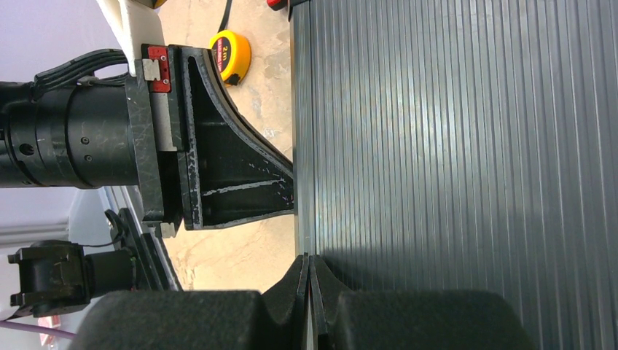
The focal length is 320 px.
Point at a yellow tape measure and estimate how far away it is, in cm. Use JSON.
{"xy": [230, 47], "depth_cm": 33.0}
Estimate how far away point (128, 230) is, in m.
0.499
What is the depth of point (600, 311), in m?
0.091
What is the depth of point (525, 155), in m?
0.107
